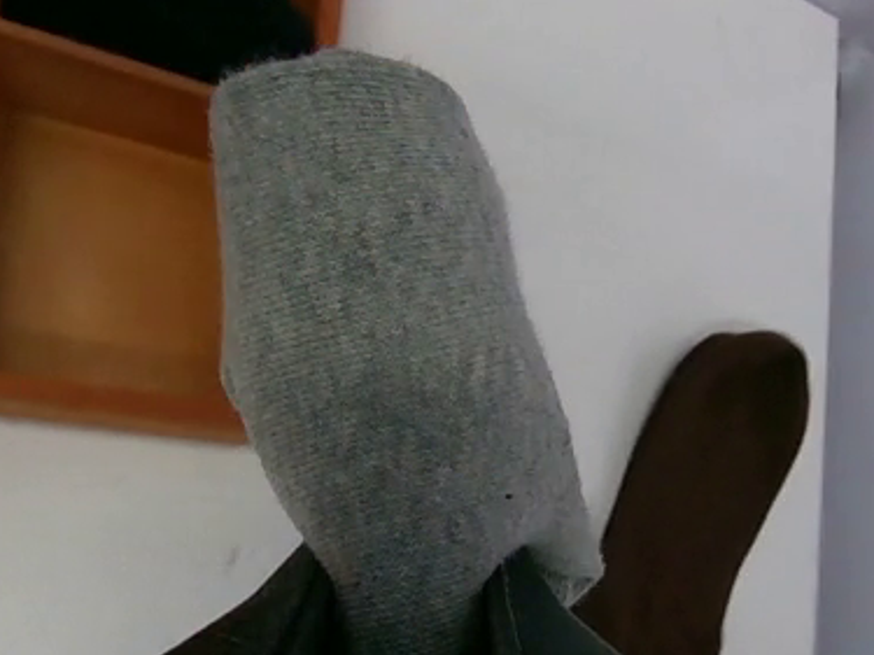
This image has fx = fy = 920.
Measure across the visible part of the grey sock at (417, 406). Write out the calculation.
Physical span ≈ 4.1 cm
Opposite edges: (260, 452), (547, 370)
Span in pixels = √((547 − 260)² + (452 − 370)²) = 298 px
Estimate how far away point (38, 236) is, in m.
0.258
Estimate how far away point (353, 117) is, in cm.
11.2
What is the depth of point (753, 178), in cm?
42.6
